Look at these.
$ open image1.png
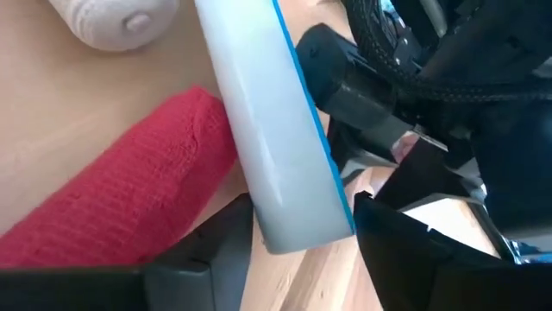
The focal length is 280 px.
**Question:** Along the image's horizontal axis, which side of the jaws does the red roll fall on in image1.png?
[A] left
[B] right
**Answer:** A

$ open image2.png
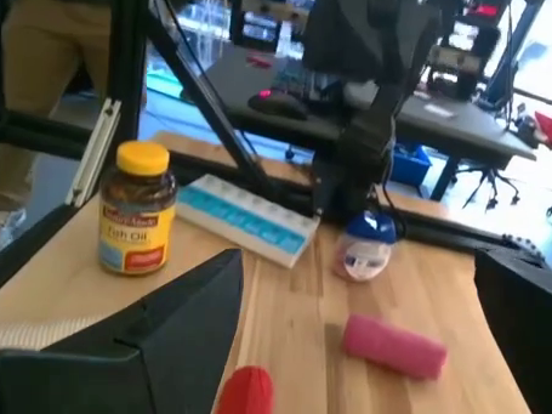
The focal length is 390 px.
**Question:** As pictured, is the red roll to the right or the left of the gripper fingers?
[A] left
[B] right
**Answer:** B

